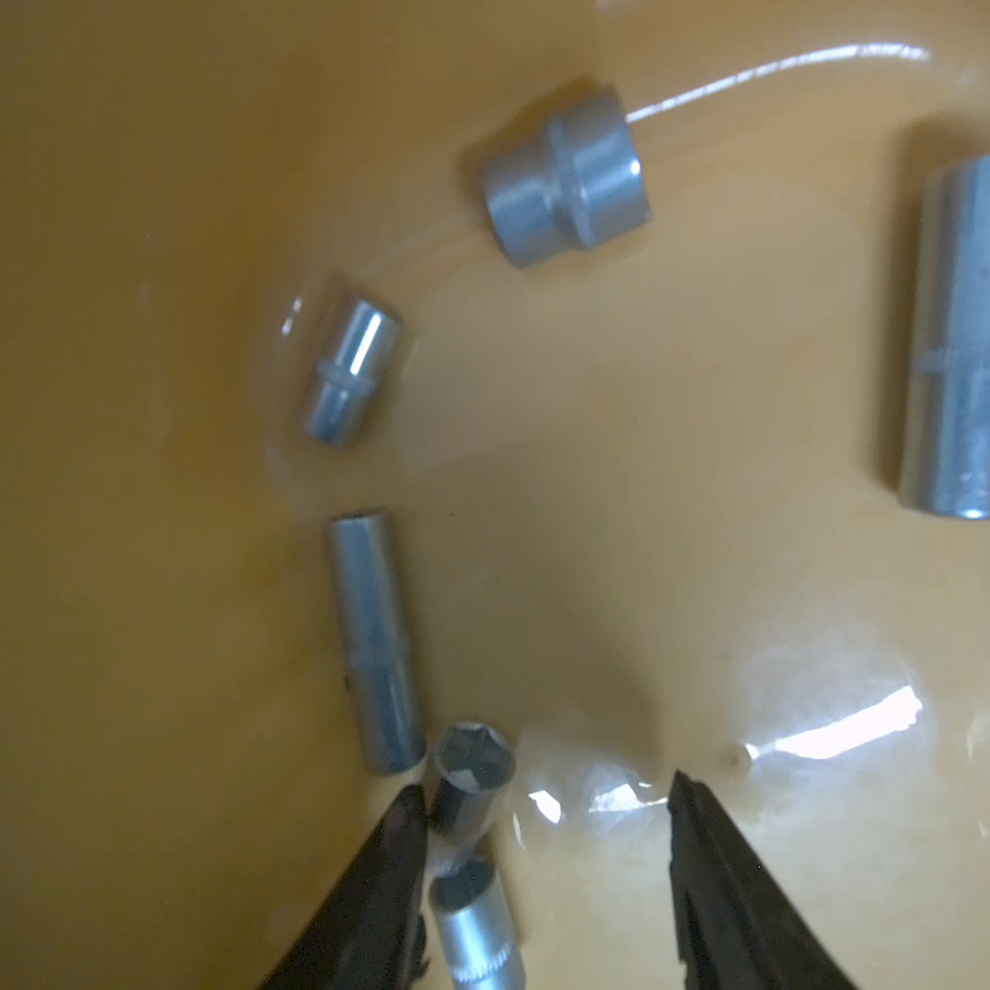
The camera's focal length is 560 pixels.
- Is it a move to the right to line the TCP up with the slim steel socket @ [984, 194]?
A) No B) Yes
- B) Yes
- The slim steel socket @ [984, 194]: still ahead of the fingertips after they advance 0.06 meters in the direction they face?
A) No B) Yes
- A) No
